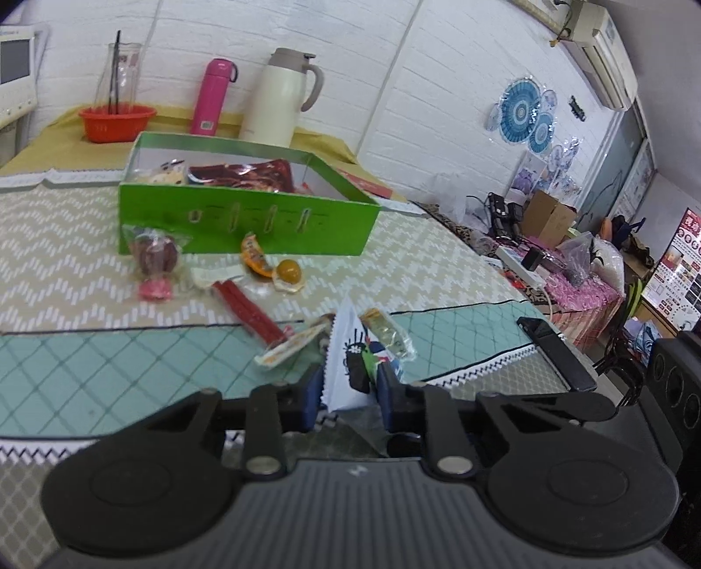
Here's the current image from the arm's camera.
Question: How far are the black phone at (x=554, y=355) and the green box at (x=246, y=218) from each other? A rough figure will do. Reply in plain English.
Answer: Straight-line distance, the black phone at (x=554, y=355) to the green box at (x=246, y=218): 16 in.

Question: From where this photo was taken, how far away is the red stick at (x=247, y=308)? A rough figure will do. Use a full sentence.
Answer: From the lens, the red stick at (x=247, y=308) is about 10 in away.

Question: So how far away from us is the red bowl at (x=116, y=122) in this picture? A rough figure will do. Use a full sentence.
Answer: Looking through the camera, the red bowl at (x=116, y=122) is about 17 in away.

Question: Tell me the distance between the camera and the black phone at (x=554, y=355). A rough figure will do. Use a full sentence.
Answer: Along the camera's viewing axis, the black phone at (x=554, y=355) is 15 in out.

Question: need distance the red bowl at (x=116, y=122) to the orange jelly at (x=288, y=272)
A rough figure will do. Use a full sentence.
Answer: The distance from the red bowl at (x=116, y=122) to the orange jelly at (x=288, y=272) is 20 in.

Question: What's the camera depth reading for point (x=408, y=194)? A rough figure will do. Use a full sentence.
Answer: The camera sees point (x=408, y=194) at a depth of 46 in.

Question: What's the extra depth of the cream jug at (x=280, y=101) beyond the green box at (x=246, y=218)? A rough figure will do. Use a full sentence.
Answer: The depth of the cream jug at (x=280, y=101) exceeds that of the green box at (x=246, y=218) by 14 in.

